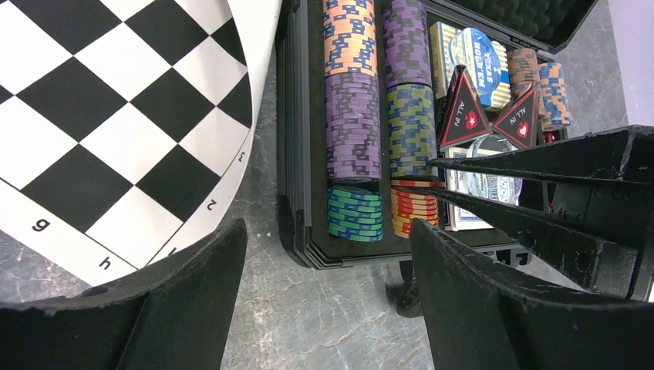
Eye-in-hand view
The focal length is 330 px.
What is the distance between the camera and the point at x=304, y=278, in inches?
It's about 10in away.
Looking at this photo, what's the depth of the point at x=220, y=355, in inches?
4in, roughly.
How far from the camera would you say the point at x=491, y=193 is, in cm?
Roughly 27cm.
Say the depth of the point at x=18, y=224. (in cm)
17cm or so.
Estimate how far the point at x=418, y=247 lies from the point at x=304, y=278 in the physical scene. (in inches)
Roughly 5in.
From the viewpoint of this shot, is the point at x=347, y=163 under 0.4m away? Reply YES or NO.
YES
